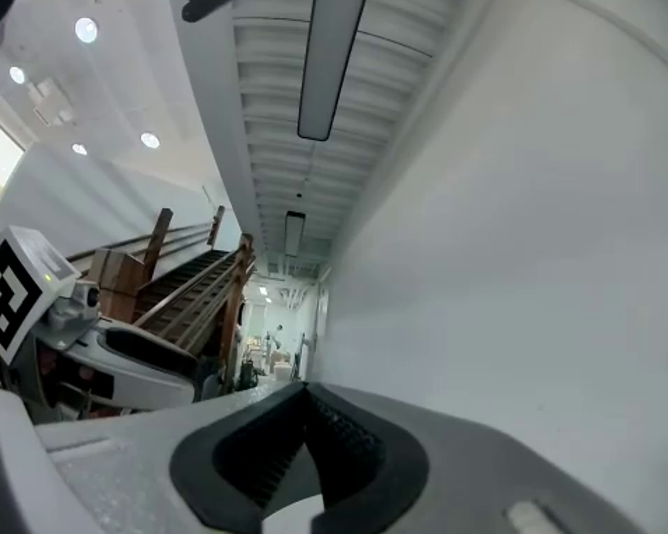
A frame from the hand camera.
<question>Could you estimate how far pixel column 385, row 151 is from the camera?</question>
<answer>About 154 centimeters.</answer>
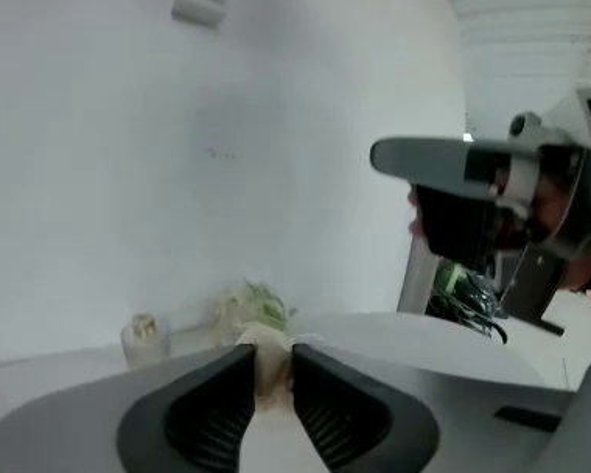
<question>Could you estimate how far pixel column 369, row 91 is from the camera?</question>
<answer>About 61 centimeters.</answer>
